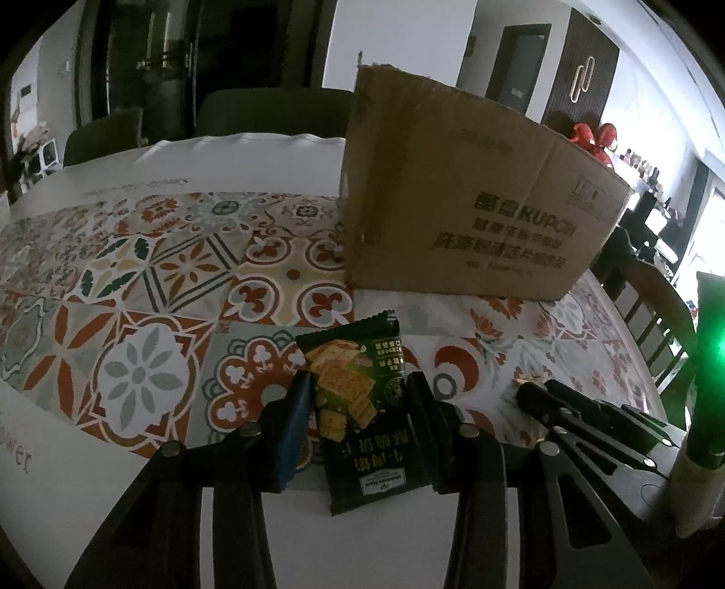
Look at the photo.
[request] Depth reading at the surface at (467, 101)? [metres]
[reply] 0.102 metres
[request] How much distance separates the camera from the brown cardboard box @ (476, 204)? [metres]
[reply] 0.151 metres
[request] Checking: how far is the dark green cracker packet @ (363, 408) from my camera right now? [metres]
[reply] 0.113 metres
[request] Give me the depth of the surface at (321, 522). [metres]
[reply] 0.102 metres
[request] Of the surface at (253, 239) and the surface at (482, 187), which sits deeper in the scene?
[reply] The surface at (253, 239)
